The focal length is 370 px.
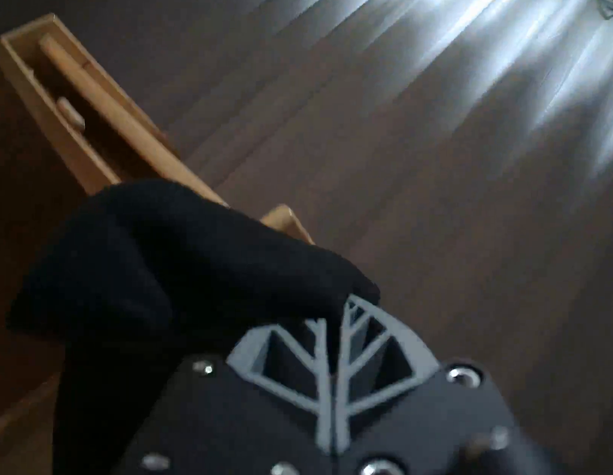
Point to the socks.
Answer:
(179,273)

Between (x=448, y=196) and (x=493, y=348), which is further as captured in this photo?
(x=448, y=196)

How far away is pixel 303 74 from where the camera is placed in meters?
1.274

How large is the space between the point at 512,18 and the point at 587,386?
1.304 m

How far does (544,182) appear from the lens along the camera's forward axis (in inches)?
39.10

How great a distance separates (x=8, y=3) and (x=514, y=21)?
2471 millimetres

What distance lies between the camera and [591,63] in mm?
1101

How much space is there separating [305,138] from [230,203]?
32.3cm

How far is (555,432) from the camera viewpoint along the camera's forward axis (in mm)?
763

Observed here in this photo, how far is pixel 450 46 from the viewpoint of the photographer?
123.4cm

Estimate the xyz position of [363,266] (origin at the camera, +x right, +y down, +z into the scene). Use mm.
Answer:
(156, 84, 1021)

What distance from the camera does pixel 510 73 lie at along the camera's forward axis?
3.789ft

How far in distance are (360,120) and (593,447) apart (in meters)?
1.106

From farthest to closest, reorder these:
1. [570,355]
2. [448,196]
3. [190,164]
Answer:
[190,164], [448,196], [570,355]

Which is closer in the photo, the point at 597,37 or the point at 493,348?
the point at 493,348

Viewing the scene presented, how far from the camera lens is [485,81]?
116.4cm

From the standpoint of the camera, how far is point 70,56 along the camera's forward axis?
0.350 metres

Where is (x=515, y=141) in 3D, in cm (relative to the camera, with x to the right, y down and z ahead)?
(65.5, -29.4, 106.7)
